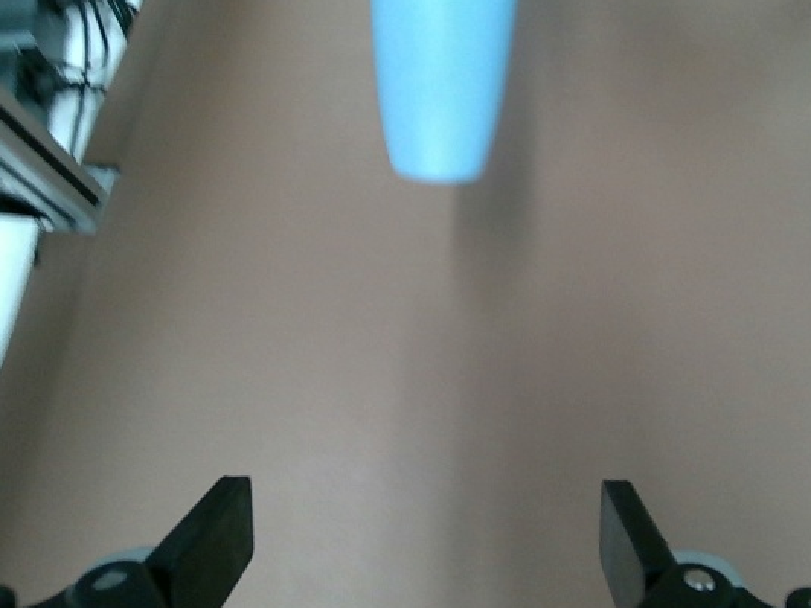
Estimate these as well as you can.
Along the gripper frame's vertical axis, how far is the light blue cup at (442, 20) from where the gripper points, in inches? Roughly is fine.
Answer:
up by 6
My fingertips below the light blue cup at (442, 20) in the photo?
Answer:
yes
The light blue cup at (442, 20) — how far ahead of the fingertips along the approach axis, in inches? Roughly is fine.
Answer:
3
